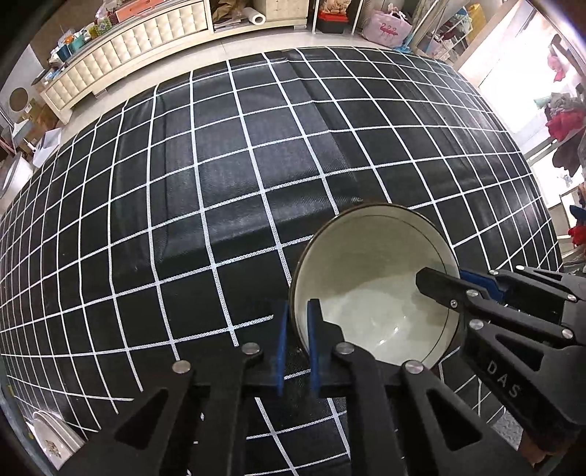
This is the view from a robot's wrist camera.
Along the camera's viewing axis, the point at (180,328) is 144 millimeters out.
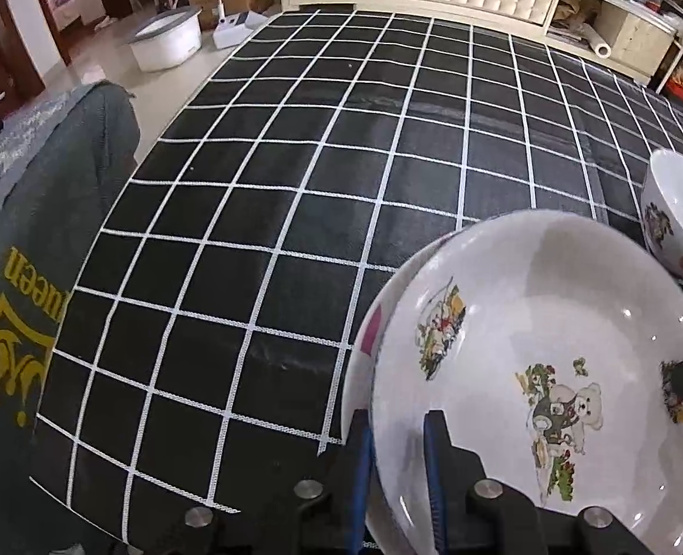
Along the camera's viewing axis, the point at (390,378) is 109 millimeters out.
